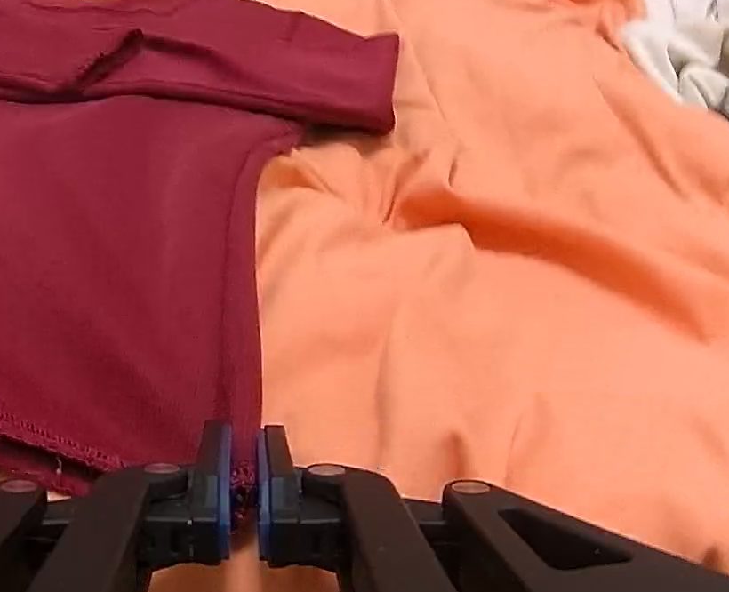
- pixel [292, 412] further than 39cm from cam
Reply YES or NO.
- NO
